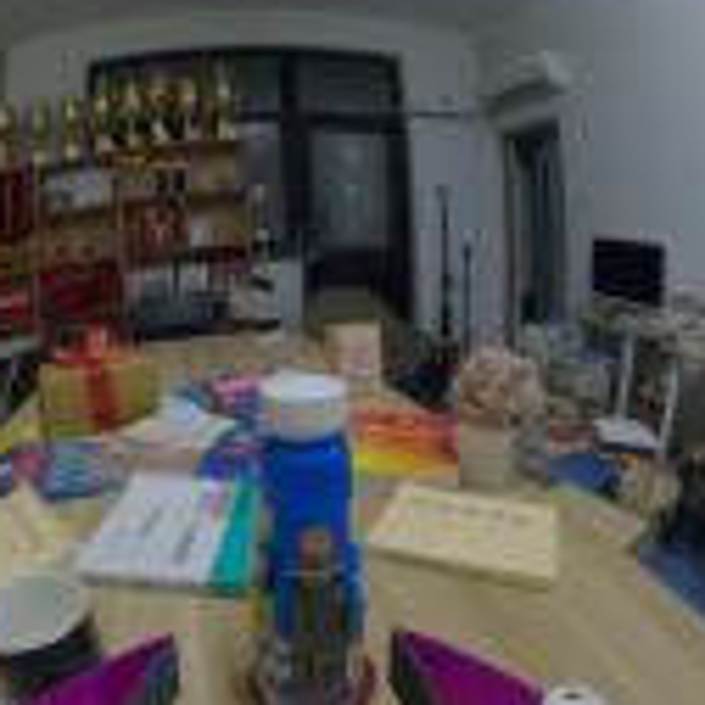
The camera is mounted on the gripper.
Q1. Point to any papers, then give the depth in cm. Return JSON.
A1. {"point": [170, 528], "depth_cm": 44.1}

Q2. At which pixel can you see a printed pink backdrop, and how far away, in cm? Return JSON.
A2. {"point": null, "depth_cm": null}

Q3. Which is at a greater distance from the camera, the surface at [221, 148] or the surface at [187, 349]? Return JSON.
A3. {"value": "surface at [221, 148]"}

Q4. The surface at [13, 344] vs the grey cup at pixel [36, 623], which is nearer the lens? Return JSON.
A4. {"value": "grey cup at pixel [36, 623]"}

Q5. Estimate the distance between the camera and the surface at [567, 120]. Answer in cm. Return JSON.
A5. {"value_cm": 272.7}

